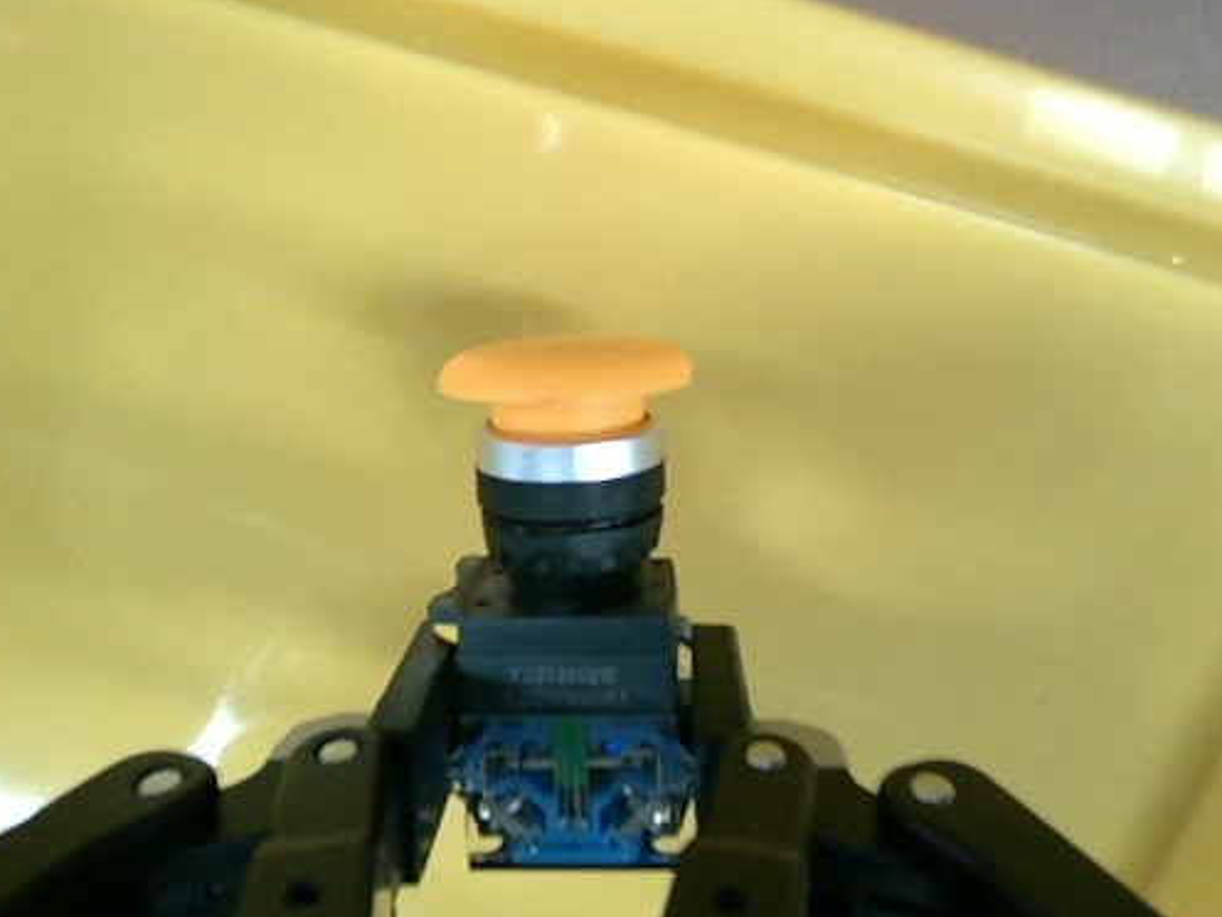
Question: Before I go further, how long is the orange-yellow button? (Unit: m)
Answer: 0.034

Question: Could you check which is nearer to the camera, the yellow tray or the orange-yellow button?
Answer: orange-yellow button

